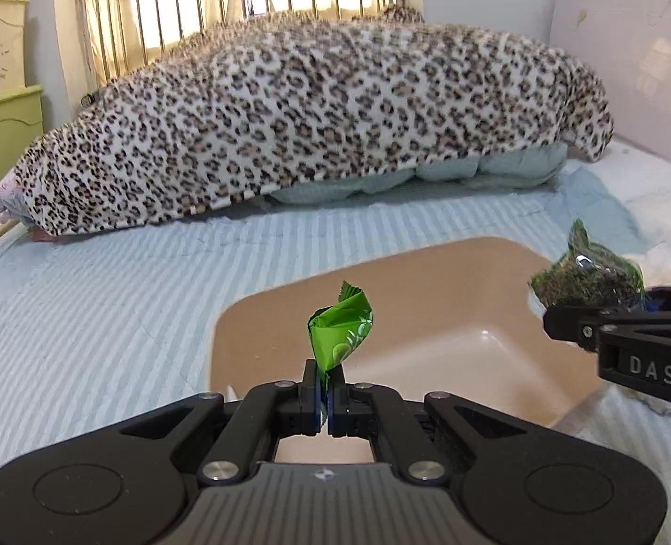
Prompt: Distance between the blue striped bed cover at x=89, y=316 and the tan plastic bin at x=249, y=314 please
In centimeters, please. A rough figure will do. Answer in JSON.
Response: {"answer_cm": 33}

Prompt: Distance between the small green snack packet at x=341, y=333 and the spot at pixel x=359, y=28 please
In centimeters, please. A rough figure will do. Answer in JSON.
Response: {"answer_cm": 72}

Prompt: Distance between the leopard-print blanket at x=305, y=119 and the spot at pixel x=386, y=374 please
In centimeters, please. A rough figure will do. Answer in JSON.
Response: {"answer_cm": 45}

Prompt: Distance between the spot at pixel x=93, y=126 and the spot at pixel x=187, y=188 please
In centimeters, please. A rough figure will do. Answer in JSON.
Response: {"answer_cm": 31}

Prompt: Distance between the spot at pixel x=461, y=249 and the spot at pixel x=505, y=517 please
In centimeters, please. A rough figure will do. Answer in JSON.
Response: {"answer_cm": 31}

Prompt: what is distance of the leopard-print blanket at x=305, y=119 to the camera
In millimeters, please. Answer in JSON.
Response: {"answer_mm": 574}

